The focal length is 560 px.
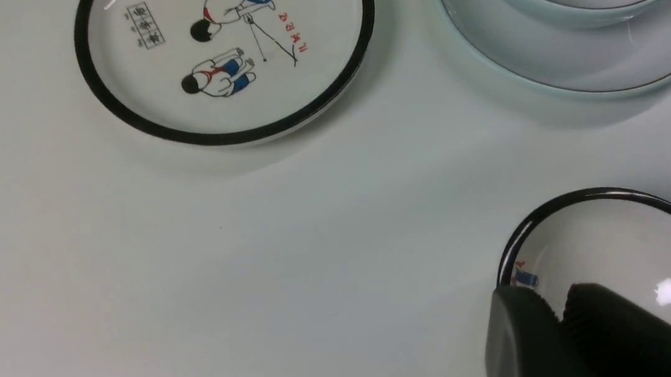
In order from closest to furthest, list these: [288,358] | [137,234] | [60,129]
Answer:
[288,358] → [137,234] → [60,129]

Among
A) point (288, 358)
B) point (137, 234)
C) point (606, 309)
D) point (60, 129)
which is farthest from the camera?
point (60, 129)

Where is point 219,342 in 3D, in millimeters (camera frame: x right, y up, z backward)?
(-62, -82, -300)

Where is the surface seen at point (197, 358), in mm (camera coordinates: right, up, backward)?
(-73, -90, -297)

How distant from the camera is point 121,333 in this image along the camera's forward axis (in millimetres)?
303

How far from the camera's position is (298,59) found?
36.1 cm

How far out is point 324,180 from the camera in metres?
0.334

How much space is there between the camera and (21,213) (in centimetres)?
33.2

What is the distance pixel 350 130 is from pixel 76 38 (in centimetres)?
18.2

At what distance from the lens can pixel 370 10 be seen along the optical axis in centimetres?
35.3

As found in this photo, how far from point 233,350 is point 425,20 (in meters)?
0.244

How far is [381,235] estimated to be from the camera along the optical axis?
1.048 ft

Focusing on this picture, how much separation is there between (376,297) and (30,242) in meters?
0.202

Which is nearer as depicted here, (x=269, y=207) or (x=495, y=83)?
(x=269, y=207)

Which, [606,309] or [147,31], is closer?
[606,309]

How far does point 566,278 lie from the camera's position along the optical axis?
29.9 cm

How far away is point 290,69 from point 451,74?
10.4cm

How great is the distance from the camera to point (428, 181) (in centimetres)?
33.2

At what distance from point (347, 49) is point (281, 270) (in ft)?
0.474

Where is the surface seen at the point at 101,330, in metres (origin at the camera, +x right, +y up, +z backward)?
(-0.127, -0.077, -0.304)

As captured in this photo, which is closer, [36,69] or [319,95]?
[319,95]

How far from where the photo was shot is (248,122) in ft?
1.127

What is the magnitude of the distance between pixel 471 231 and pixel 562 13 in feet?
0.450
